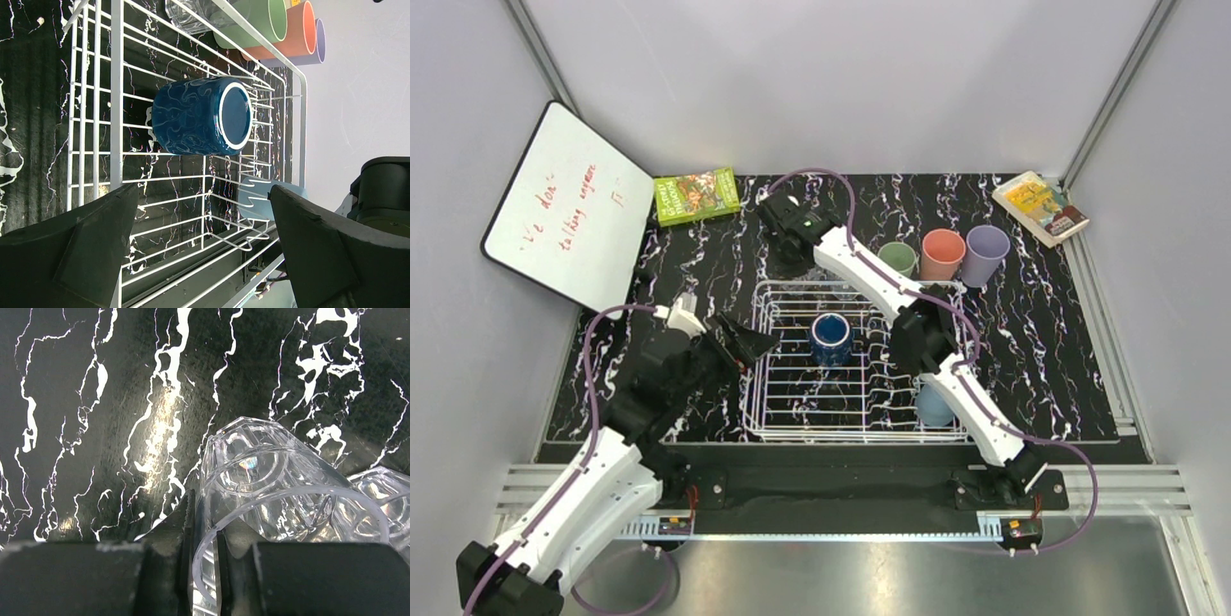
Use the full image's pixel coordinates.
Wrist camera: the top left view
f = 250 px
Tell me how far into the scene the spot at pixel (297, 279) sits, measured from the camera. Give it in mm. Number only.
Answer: 107
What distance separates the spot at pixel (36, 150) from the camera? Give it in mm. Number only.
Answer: 211
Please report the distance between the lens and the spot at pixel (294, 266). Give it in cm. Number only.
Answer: 11.1
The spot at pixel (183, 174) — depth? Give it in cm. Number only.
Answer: 36.4
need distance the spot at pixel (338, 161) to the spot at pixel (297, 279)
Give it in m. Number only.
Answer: 0.753
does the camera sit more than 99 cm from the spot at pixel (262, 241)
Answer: No.
